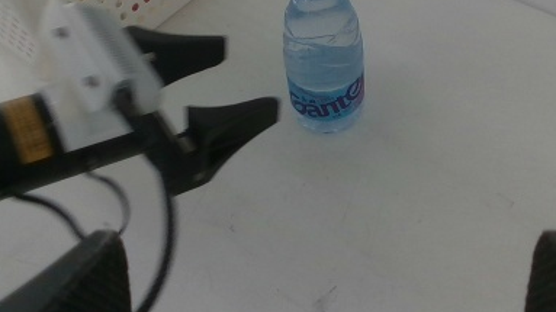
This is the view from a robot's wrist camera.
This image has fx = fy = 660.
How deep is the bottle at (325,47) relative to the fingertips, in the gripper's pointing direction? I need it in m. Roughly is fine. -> 0.38 metres
